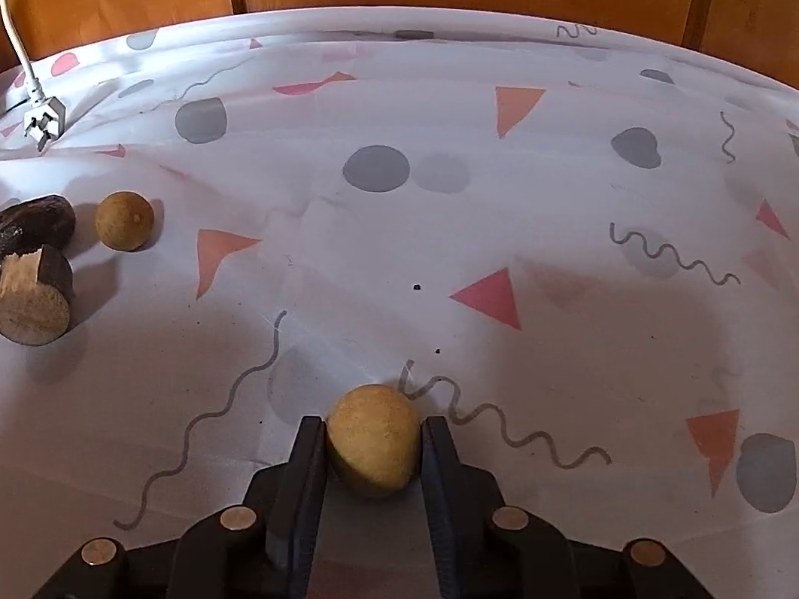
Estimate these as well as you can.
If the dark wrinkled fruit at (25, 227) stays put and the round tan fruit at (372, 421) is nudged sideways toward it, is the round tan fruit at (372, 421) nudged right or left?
left

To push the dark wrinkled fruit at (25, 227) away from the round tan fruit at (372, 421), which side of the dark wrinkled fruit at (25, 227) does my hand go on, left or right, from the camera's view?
right

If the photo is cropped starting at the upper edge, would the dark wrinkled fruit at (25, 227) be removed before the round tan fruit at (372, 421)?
yes

